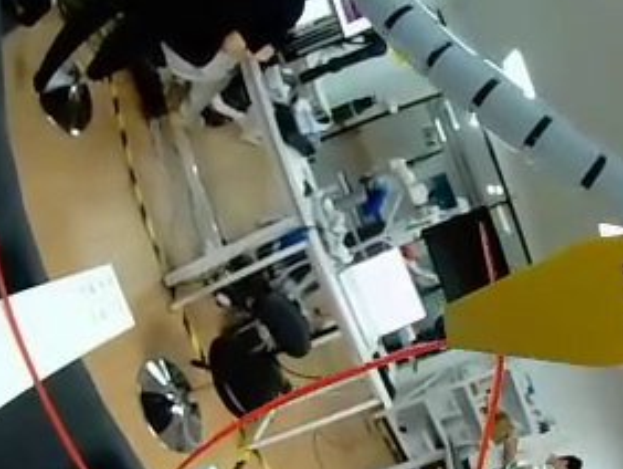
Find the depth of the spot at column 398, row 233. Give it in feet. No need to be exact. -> Close to 10 feet.
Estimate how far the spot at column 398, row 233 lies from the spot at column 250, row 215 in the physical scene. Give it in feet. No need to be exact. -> Around 4 feet.
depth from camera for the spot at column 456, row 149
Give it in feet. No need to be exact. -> 19 feet.
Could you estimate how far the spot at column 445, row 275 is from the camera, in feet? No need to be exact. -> Estimated at 7 feet.
